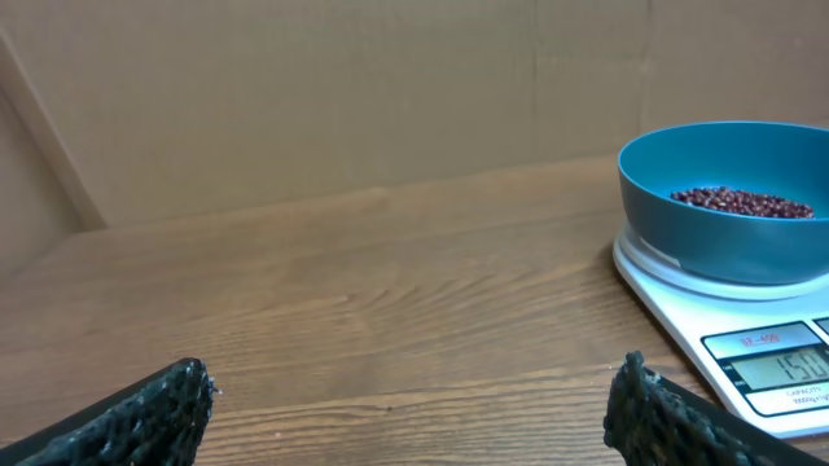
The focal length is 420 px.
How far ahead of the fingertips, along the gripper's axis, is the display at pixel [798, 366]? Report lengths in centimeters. 11.8 centimeters along the approach axis.
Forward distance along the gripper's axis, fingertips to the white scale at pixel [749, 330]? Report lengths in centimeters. Roughly 14.5 centimeters.
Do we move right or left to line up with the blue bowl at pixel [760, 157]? It's right for the blue bowl at pixel [760, 157].
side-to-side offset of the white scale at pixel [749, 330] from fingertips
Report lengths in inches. 8.5 inches right or so.
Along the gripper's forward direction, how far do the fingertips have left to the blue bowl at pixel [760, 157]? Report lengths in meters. 0.276 meters or so.
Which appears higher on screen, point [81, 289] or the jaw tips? Point [81, 289] is higher in the image.
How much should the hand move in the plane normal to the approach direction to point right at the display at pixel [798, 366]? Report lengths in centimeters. Move 22.8 centimeters right and 10.8 centimeters down.
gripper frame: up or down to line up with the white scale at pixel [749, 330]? The gripper should go down.
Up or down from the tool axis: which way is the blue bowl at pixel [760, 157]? You'd move down.
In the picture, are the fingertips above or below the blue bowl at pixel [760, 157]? In the picture, the fingertips are below the blue bowl at pixel [760, 157].
